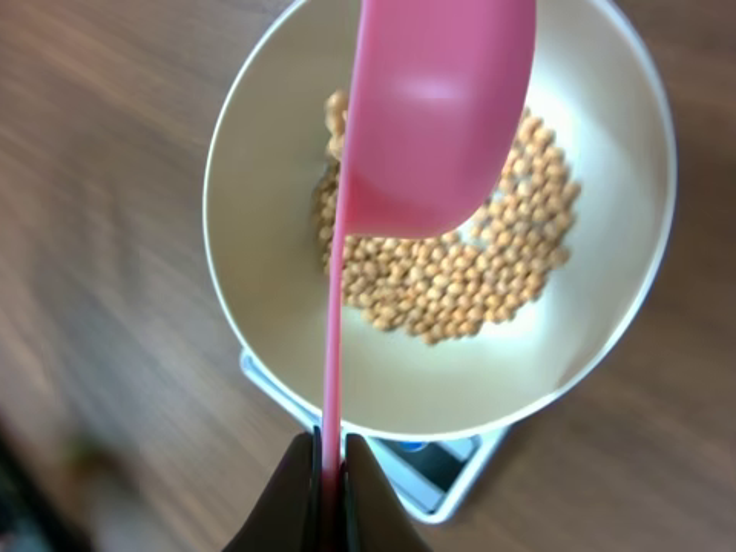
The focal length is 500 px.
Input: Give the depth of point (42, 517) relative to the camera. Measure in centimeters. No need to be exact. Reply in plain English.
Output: From the viewpoint of this photo, point (42, 517) is 42 centimeters away.
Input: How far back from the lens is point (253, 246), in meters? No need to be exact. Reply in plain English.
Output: Point (253, 246) has a depth from the camera of 0.23 meters.
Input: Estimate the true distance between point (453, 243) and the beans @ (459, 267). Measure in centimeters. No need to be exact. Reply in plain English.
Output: Taking depth into account, point (453, 243) and the beans @ (459, 267) are 1 centimeter apart.
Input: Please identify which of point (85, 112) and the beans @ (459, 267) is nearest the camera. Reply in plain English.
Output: In the comparison between point (85, 112) and the beans @ (459, 267), the closer to the camera is the beans @ (459, 267).
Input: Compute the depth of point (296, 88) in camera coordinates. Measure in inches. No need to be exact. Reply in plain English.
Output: Relative to the camera, point (296, 88) sits at a depth of 8 inches.
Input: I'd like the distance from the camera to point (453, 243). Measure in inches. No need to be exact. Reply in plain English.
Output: The distance between the lens and point (453, 243) is 8 inches.
